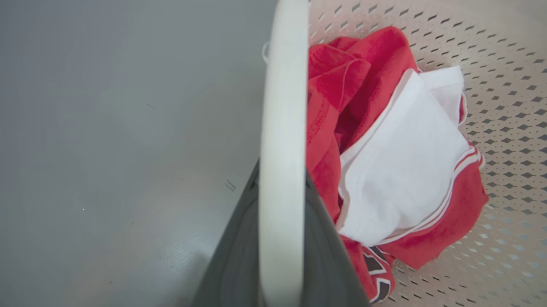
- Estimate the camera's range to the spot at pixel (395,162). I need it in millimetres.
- 142 mm
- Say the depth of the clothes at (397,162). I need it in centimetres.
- 14.2 cm
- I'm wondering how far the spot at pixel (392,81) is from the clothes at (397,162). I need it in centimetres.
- 5.6 cm
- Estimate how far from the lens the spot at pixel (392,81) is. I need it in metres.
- 0.125 m
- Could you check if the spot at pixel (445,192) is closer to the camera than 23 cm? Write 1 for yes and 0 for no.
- 1
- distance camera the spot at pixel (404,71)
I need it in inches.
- 5.0 in
